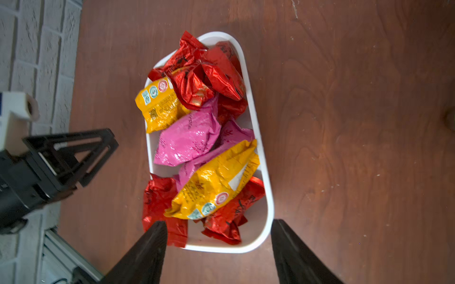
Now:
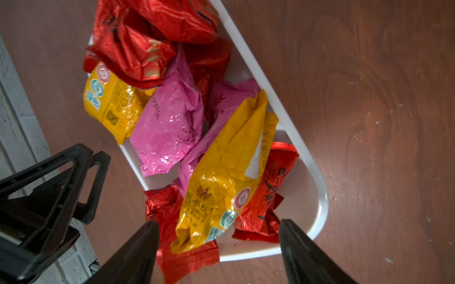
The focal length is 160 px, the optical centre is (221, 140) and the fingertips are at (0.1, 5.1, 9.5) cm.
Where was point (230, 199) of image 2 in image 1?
[214, 195]
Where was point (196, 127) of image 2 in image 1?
[209, 144]
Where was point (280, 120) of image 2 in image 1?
[260, 163]
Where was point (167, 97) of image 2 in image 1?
[199, 119]
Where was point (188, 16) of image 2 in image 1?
[229, 86]
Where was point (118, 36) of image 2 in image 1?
[187, 76]
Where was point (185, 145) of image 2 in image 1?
[196, 152]
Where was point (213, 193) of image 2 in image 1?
[204, 187]
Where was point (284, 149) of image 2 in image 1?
[258, 184]
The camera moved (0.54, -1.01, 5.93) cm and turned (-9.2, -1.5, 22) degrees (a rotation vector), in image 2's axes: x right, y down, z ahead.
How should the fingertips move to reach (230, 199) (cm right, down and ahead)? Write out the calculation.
Match in image 1: (214, 195)
Lens distortion: small
Without the rotation = (214, 195) rotated by (9.2, 1.5, -22) degrees = (234, 166)
Disparity in y = 166 - 199 = -33 px
Pixels from centre = 166 - 140 = 26 px
Depth = (focal length · move down - pixels from centre · move ahead) / disparity = (160 · (-1.01) - 26 · 5.93) / (-33) = (-161.6 - 154.18) / (-33) = -315.78 / (-33) = 9.6 cm
Right of the camera ≈ 0.6 cm
Down from the camera ≈ 3.3 cm
From the fingertips = (right, down, depth) - fingertips = (0.6, 3.3, 9.6) - (0.1, 5.1, 9.5) = (0.5, -1.8, 0.1) cm
Would the fingertips close on that exact spot? maybe
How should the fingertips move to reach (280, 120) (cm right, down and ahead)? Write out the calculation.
Match in image 1: (260, 163)
Lens distortion: small, but non-square pixels can throw off triangulation
Estimated depth ≈ 10.5 cm
Right of the camera = (x - centre x) · depth / focal length = (280 - 221) · 10.5 / 160 = 3.9 cm
Down from the camera = (y - centre y) · depth / focal length = (120 - 140) · 10.5 / 160 = -1.3 cm
From the fingertips = (right, down, depth) - fingertips = (3.9, -1.3, 10.5) - (0.1, 5.1, 9.5) = (3.8, -6.4, 1.0) cm
Would the fingertips close on that exact spot? no
